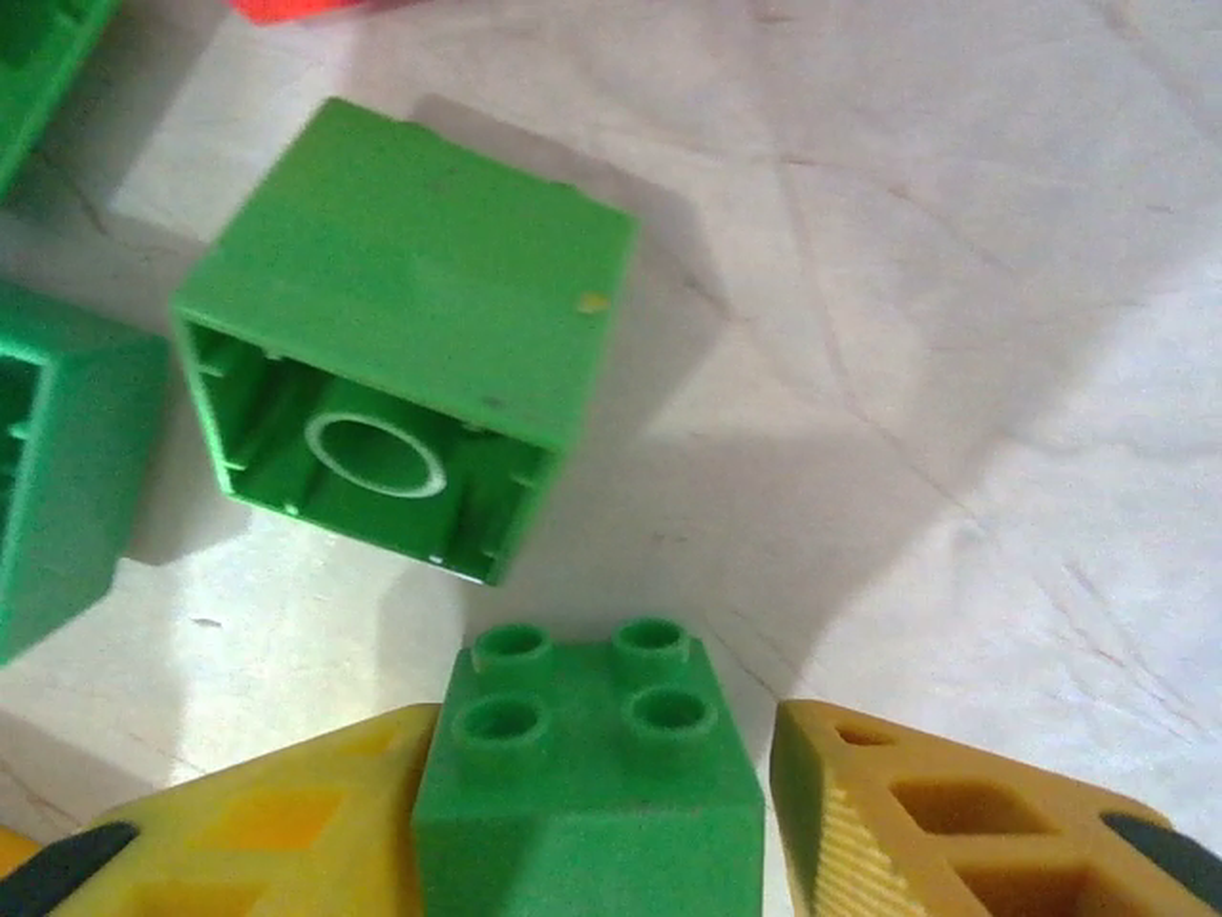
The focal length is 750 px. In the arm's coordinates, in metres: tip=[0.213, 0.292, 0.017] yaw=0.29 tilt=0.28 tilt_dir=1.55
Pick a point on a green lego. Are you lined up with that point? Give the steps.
Green lego: at (587, 772)
Spot straight below the gripper: (614, 744)
Error right in the picture ≈ -0.004 m
Error up in the picture ≈ 0.010 m (measured parallel to the ground, though from here the point appears below the landing spot)
Picture right, in the arm's axes = (cos(yaw), sin(yaw)) = (cos(0.29), sin(0.29)) = (0.958, 0.286)
Picture up, in the arm's axes = (-sin(yaw), cos(yaw)) = (-0.286, 0.958)
Move = error right × picture right + error up × picture up = -0.004 × (0.958, 0.286) + 0.010 × (-0.286, 0.958) = (-0.007, 0.008) m
New position = tip + move = (0.213, 0.292) + (-0.007, 0.008) = (0.206, 0.300) m
Length of the move = √((-0.007)² + 0.008²) = 0.011 m
Lined up (within 0.02 m)? 0.011 < 0.02, so yes
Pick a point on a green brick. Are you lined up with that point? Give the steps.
Green brick: at (83, 377)
Spot straight below the gripper: (614, 744)
Error right in the picture ≈ -0.049 m
Error up in the picture ≈ 0.048 m
Picture right, in the arm's axes = (cos(yaw), sin(yaw)) = (cos(0.29), sin(0.29)) = (0.958, 0.286)
Picture up, in the arm's axes = (-sin(yaw), cos(yaw)) = (-0.286, 0.958)
Move = error right × picture right + error up × picture up = -0.049 × (0.958, 0.286) + 0.048 × (-0.286, 0.958) = (-0.061, 0.032) m
New position = tip + move = (0.213, 0.292) + (-0.061, 0.032) = (0.152, 0.324) m
Length of the move = √((-0.061)² + 0.032²) = 0.069 m
Lined up (within 0.02 m)? 0.069 ≥ 0.02, so no
